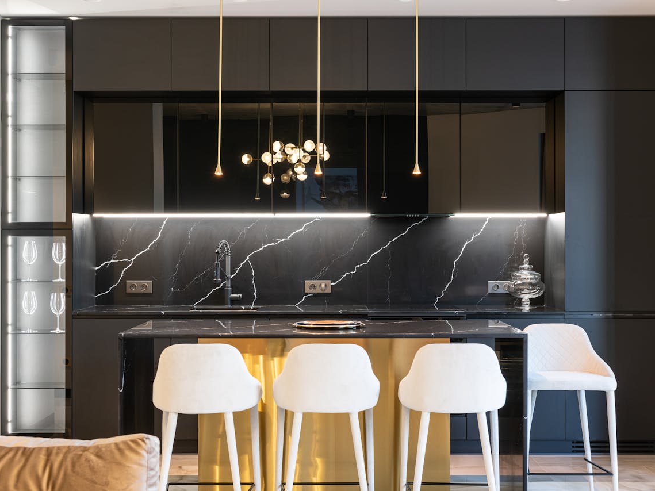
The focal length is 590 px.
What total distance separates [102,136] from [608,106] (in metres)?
3.45

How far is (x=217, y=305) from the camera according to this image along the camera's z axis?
4.36 metres

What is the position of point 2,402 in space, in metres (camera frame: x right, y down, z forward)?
(-2.12, 1.02, 3.84)

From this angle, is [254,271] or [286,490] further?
[254,271]

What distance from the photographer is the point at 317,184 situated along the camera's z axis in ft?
13.6

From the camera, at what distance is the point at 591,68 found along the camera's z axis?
3.94 m

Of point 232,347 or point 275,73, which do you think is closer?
point 232,347

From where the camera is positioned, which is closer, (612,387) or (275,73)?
(612,387)

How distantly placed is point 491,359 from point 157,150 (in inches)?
107

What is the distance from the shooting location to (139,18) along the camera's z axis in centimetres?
395

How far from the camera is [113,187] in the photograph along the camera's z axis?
4095 millimetres

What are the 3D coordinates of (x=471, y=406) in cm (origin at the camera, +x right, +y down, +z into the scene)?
(61, 68, 250)

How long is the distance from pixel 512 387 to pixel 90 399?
2631mm

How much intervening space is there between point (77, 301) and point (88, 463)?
282cm

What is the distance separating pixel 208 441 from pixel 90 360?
4.26 feet

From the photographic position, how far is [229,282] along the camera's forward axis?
171 inches

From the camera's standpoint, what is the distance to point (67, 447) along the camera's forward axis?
1423 mm

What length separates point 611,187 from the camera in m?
3.94

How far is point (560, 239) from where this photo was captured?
403cm

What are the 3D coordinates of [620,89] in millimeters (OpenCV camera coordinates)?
(1952, -1039, 3938)

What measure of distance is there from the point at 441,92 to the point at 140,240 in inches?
95.9
